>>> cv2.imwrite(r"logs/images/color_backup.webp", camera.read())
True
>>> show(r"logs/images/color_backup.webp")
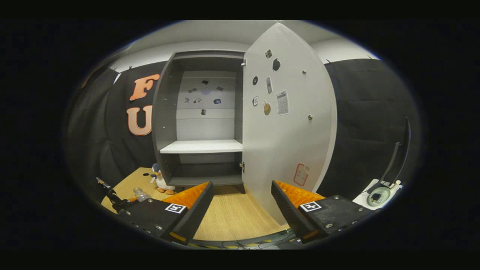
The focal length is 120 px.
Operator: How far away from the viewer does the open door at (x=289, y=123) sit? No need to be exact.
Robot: roughly 22 cm
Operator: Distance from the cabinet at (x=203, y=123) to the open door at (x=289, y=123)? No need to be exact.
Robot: roughly 70 cm
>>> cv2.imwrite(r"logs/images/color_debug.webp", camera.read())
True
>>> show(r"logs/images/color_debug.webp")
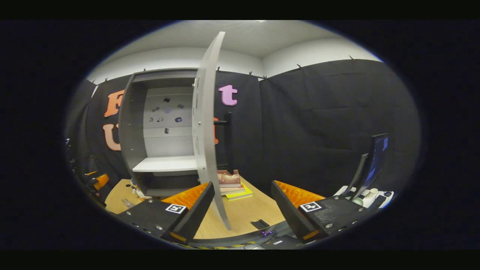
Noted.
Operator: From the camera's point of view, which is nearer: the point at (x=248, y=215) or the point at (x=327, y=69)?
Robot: the point at (x=248, y=215)
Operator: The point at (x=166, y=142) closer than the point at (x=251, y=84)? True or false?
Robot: true
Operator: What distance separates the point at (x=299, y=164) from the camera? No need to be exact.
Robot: roughly 97 cm
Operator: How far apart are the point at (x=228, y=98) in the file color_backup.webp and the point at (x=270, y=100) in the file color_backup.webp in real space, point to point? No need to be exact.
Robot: roughly 61 cm
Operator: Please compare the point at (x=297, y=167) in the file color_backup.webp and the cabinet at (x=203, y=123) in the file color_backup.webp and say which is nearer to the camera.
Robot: the point at (x=297, y=167) in the file color_backup.webp
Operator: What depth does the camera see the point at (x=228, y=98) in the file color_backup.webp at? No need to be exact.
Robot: roughly 82 cm
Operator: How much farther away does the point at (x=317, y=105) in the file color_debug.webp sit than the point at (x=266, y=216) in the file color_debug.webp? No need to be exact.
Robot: roughly 27 cm
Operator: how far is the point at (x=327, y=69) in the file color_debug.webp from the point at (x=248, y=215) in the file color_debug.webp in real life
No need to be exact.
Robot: roughly 131 cm
